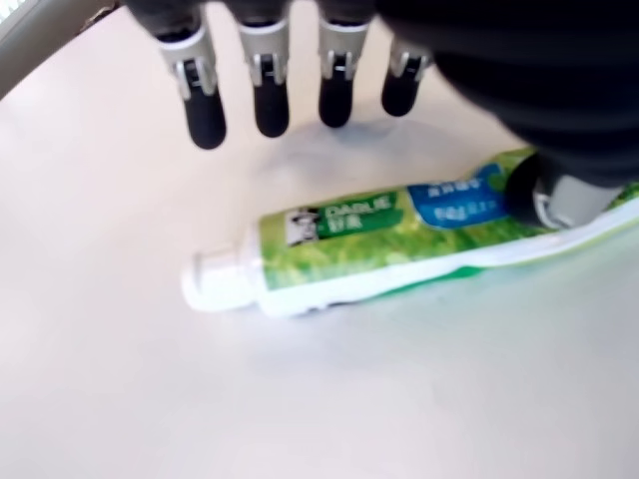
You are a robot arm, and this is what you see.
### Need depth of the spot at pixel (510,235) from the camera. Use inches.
4.7

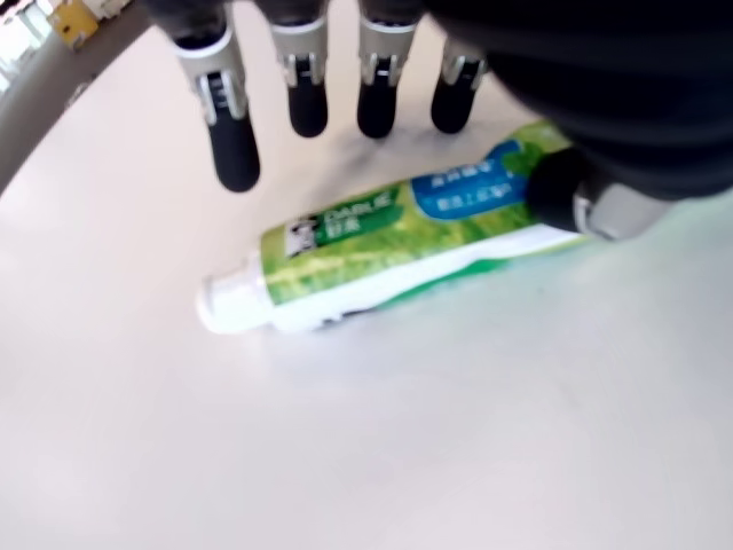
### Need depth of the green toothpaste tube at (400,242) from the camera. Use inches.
4.7

